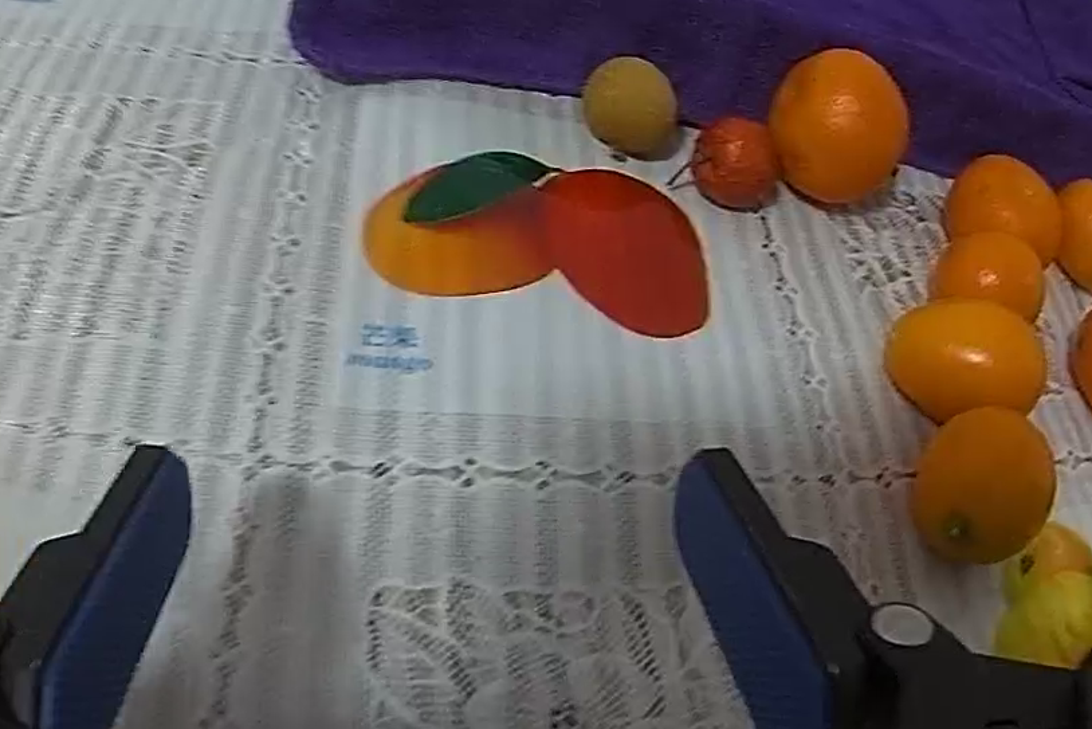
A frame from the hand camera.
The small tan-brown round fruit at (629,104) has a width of 0.025 m.
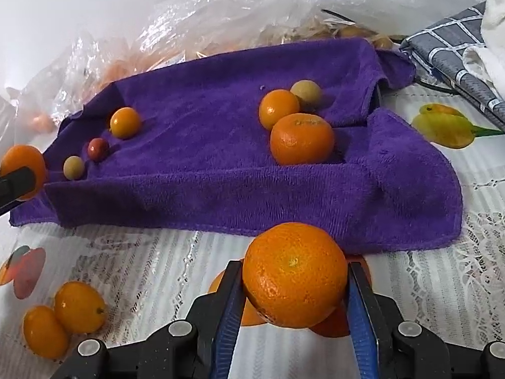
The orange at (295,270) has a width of 0.036 m.
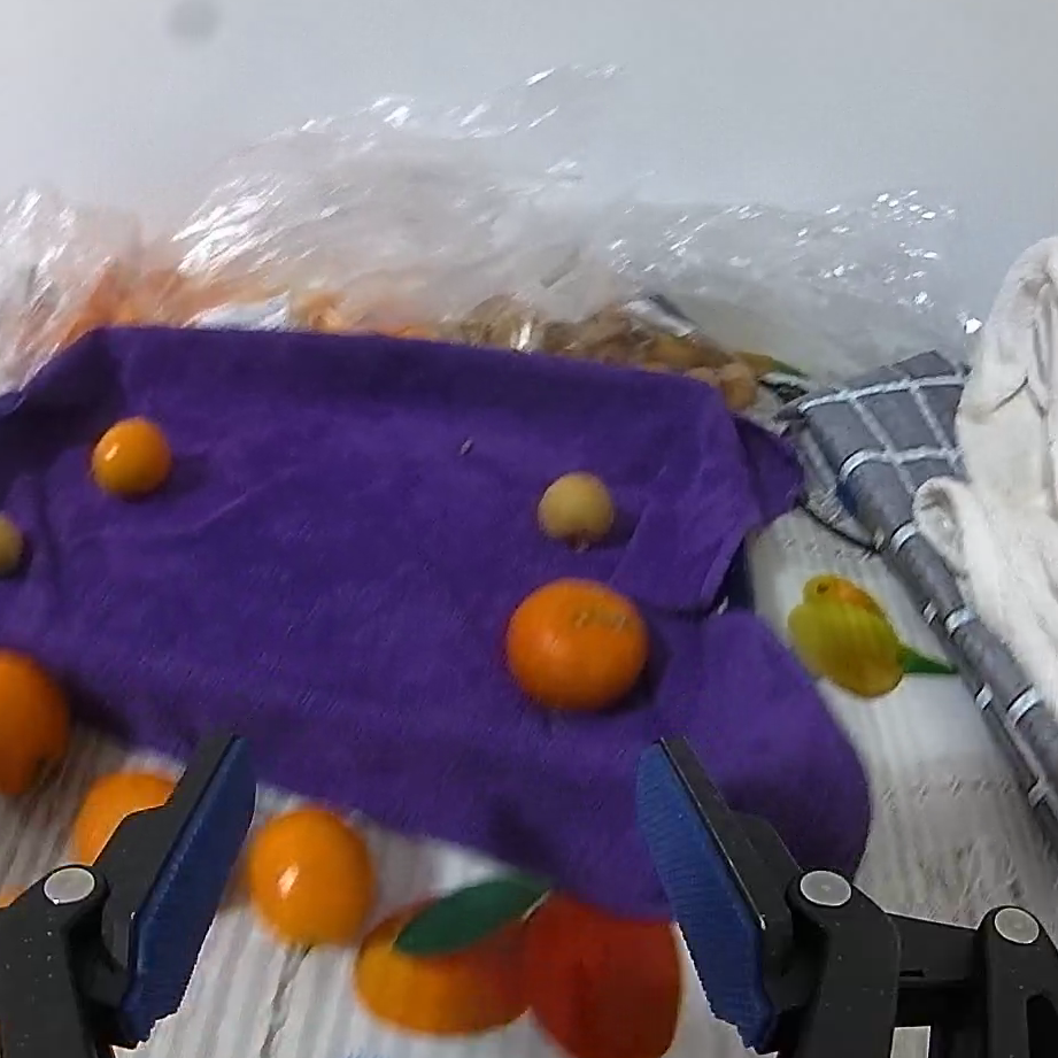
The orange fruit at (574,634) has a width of 0.042 m.
